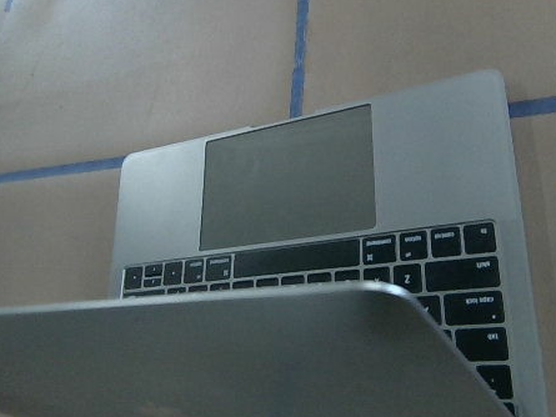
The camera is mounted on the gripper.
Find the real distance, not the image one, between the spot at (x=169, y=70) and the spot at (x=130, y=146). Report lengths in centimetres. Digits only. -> 7.3
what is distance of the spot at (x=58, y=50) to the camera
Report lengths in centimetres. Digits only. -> 59.3
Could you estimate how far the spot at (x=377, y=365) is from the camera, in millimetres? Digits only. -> 154
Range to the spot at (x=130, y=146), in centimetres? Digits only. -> 49.7
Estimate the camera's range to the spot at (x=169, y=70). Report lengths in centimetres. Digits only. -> 49.7
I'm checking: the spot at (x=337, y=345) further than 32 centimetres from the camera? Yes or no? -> No
